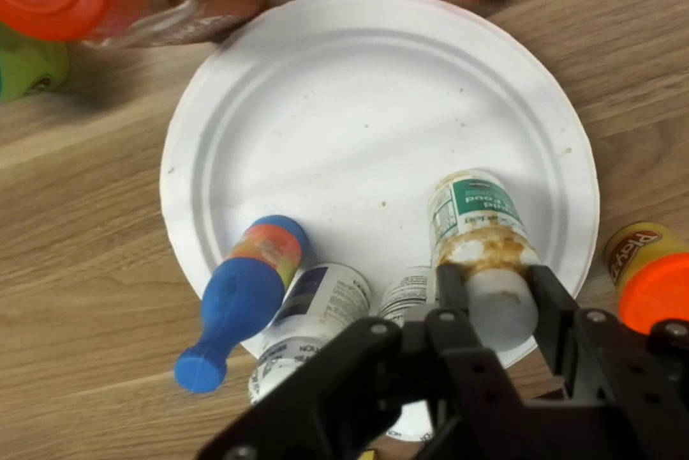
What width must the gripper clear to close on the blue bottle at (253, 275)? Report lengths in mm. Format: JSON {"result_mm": 30}
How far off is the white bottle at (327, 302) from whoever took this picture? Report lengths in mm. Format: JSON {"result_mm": 229}
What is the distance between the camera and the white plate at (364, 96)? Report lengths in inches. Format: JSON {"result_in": 8.9}
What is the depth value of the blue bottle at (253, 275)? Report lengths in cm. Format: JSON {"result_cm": 20.1}
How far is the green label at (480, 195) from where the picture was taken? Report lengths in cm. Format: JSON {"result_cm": 20.4}
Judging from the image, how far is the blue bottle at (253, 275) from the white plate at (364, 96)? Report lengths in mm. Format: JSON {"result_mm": 99}
